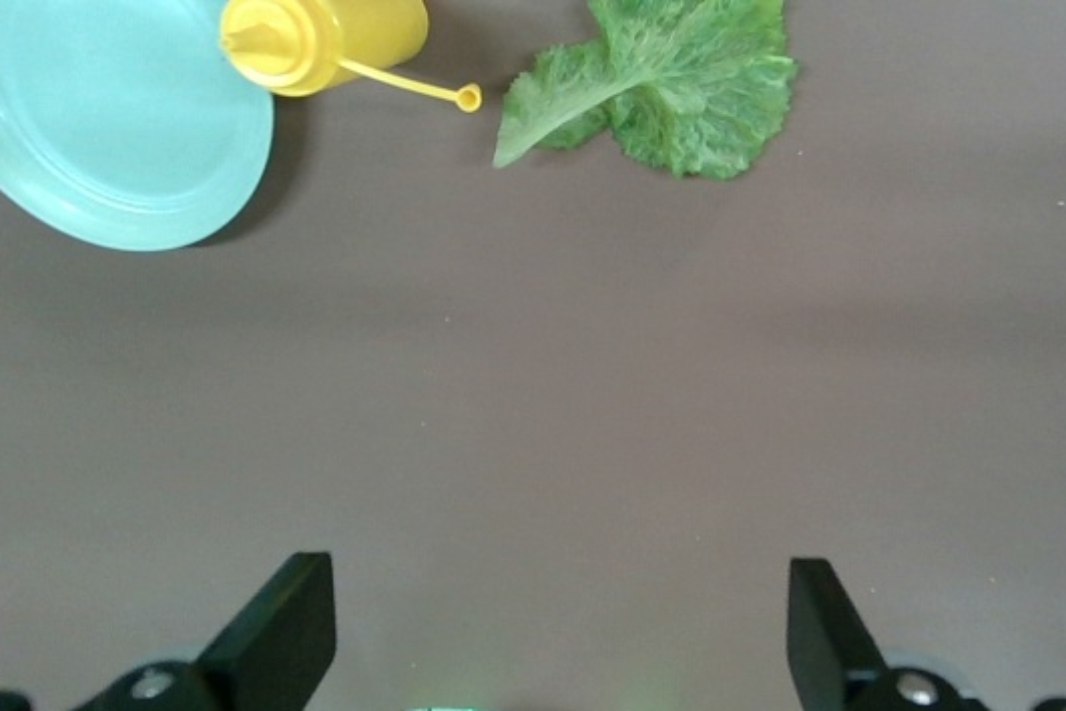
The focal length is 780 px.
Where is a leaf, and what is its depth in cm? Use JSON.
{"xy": [687, 73], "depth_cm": 42.1}
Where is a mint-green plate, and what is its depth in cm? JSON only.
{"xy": [117, 123], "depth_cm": 46.1}
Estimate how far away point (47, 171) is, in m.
0.469
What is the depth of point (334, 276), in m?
0.499
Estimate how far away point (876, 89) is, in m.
0.435
